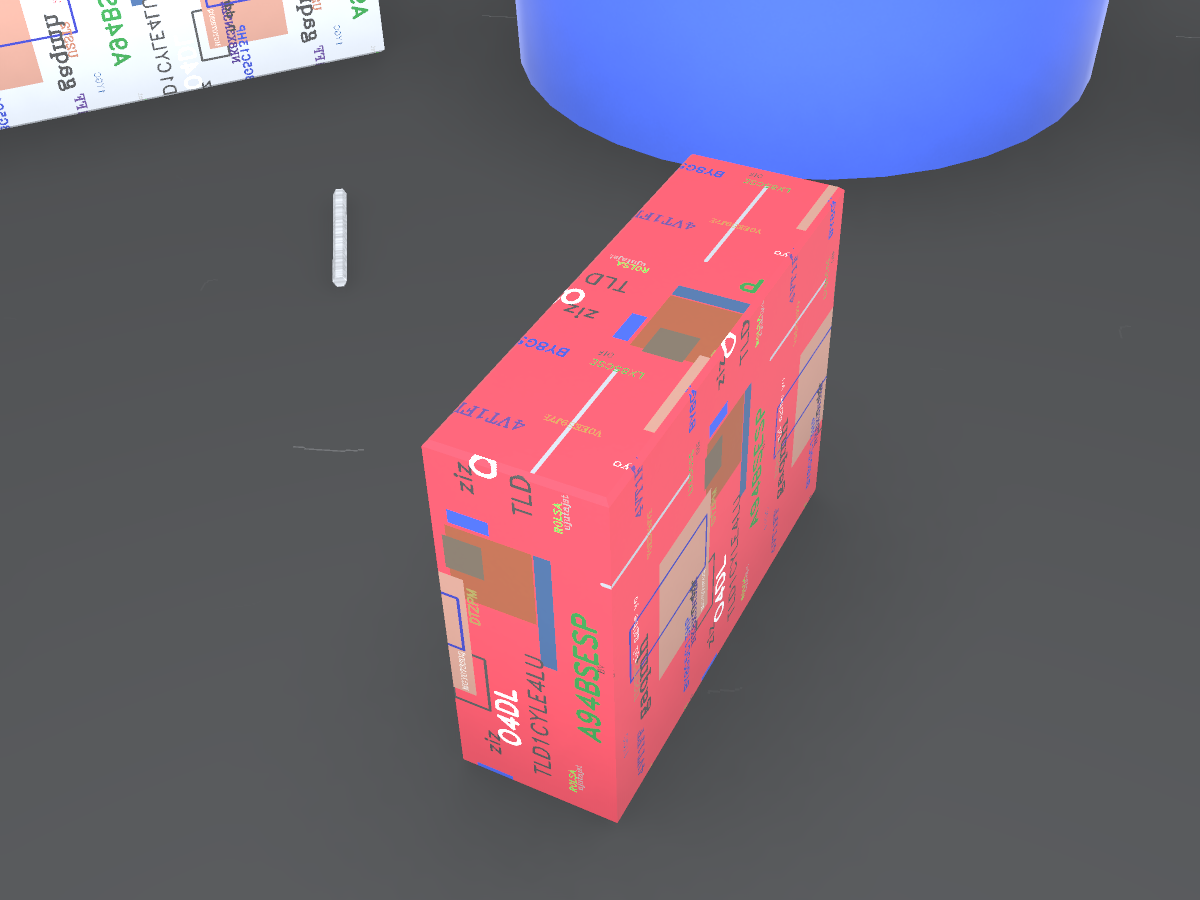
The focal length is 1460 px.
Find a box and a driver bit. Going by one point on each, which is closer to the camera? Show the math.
Box: at (633, 478), depth ≈ 18.3 cm
Driver bit: at (339, 237), depth ≈ 34.4 cm
Compare the depths: 18.3 < 34.4
Closer to the camera: box
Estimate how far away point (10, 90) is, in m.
0.39
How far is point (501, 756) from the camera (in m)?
0.22
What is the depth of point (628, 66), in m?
0.36
